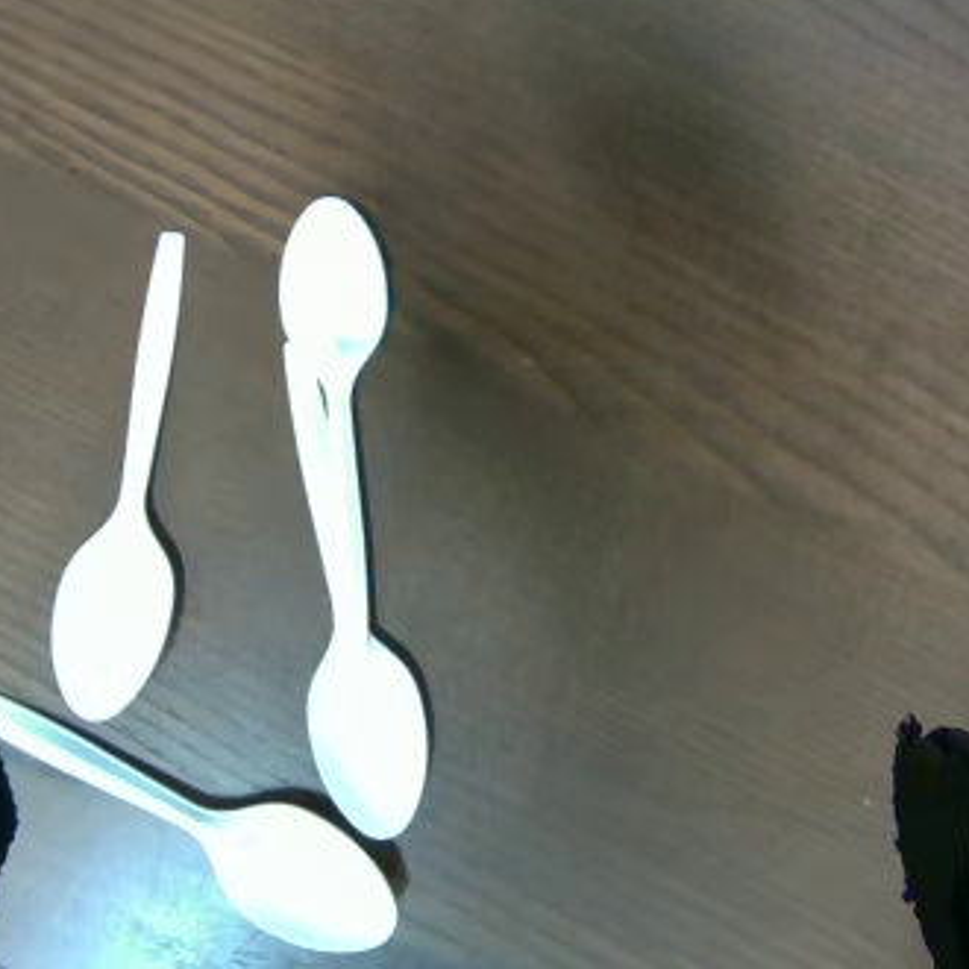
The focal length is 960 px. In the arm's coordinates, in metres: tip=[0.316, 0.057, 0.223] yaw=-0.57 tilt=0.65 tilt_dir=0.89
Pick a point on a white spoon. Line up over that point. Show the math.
White spoon: at (300, 879)
Spot straight below the gripper: (378, 674)
Offset right in the picture ≈ -0.024 m
Offset up in the picture ≈ -0.066 m
Picture right, in the arm's axes = (cos(yaw), sin(yaw)) = (cos(-0.57), sin(-0.57)) = (0.842, -0.540)
Picture up, in the arm's axes = (-sin(yaw), cos(yaw)) = (0.540, 0.842)
Move = offset right · picture right + offset up · picture up = -0.024 · (0.842, -0.540) + (-0.066) · (0.540, 0.842) = (-0.056, -0.043) m
Goal = tip + move = (0.316, 0.057) + (-0.056, -0.043) = (0.260, 0.014) m
Length of the move = √((-0.056)² + (-0.043)²) = 0.071 m
Already lined up (within 0.02 m)? 0.071 ≥ 0.02, so no
